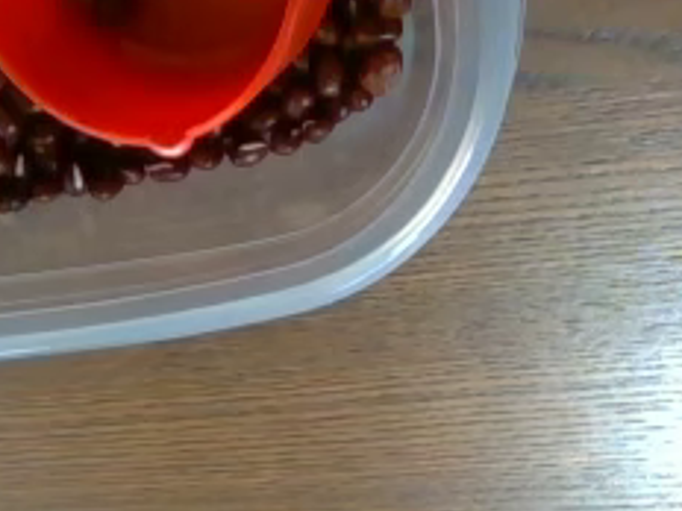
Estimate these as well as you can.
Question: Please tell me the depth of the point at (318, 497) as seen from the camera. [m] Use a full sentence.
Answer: Looking through the camera, the point at (318, 497) is about 0.250 m away.

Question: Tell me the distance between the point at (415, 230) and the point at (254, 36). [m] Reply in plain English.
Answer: Straight-line distance, the point at (415, 230) to the point at (254, 36): 0.040 m.

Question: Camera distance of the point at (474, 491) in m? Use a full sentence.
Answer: The image puts the point at (474, 491) at a depth of 0.247 m.

